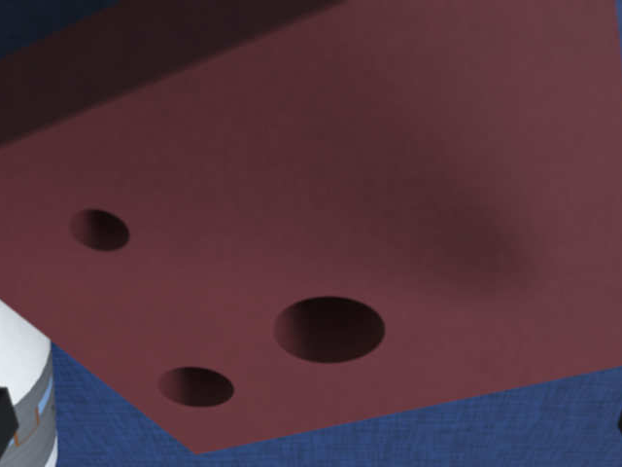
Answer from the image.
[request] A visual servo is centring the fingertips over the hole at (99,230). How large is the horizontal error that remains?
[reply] Approximately 0.043 m.
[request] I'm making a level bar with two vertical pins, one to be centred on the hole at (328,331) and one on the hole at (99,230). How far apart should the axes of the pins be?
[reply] Approximately 0.051 m.
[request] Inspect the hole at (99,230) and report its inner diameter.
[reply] Approximately 0.011 m.
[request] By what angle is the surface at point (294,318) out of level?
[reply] Approximately 90°.
